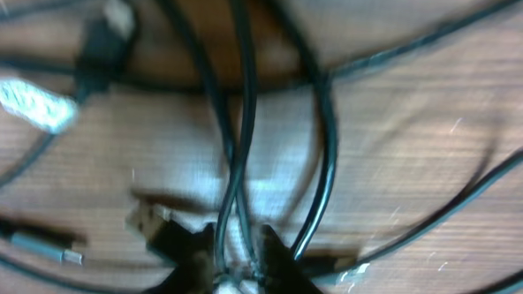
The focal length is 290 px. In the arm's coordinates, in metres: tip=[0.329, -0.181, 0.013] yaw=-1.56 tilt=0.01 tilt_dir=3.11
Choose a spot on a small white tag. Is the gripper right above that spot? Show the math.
Small white tag: at (47, 109)
Where the gripper would land: (238, 202)
Gap right in the image: about -0.060 m
Gap up in the image: about 0.040 m
Image right, in the arm's axes = (cos(yaw), sin(yaw)) = (cos(-1.56), sin(-1.56)) = (0.011, -1.000)
Image up, in the arm's axes = (-sin(yaw), cos(yaw)) = (1.000, 0.011)
Move = gap right * image right + gap up * image up = -0.060 * (0.011, -1.000) + 0.040 * (1.000, 0.011) = (0.039, 0.060) m
Goal = tip + move = (0.329, -0.181) + (0.039, 0.060) = (0.368, -0.121) m
Distance to move = sqrt(0.039^2 + 0.060^2) = 0.072 m
Lined up (within 0.02 m)? 0.072 >= 0.02, so no
